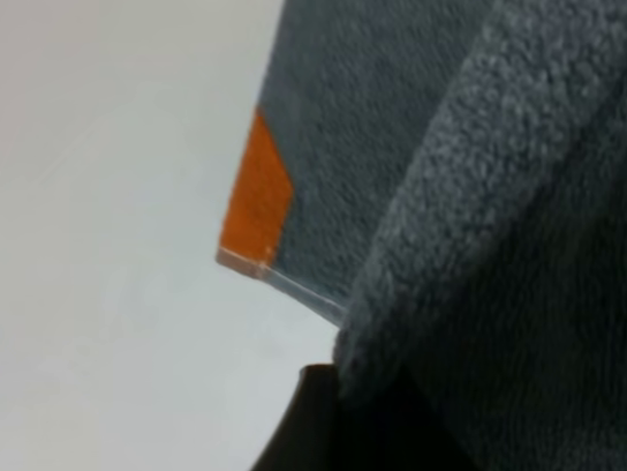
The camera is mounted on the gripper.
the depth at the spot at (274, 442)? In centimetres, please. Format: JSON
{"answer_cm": 9.6}
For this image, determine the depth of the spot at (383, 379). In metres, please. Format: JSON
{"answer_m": 0.111}
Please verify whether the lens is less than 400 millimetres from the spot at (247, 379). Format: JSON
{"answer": true}
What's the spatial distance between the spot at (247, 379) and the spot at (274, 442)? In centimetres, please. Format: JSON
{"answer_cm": 10.5}
